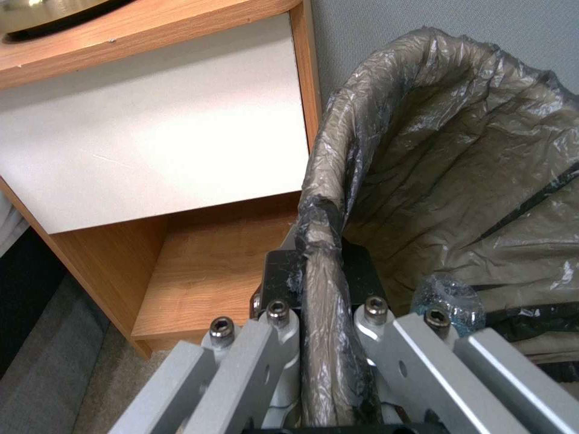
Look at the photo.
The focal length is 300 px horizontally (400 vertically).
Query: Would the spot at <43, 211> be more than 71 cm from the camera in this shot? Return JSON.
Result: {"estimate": false}
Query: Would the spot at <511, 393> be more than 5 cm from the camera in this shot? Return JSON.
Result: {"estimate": true}
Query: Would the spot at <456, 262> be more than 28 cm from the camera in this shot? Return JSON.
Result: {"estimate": false}
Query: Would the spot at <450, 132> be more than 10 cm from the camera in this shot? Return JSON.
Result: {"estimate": true}
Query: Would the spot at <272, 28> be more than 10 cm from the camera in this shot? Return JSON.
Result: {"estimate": true}
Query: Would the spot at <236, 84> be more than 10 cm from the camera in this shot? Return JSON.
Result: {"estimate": true}
